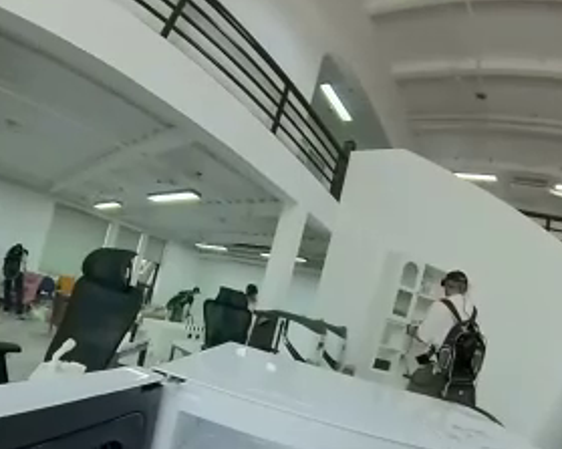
<question>Does the camera see pixel (107, 256) from a shorter distance than pixel (216, 447)?</question>
<answer>nope</answer>
<question>Where along the depth axis is pixel (309, 441), counting from the camera? (Unit: metres) Number only.</question>
<answer>0.19</answer>
<question>Depth reading at the microwave located at (305, 417)? (Unit: metres) Number only.</question>
<answer>0.19</answer>
<question>Distance of pixel (194, 397) from the lens? (Unit: metres) Number only.</question>
<answer>0.20</answer>
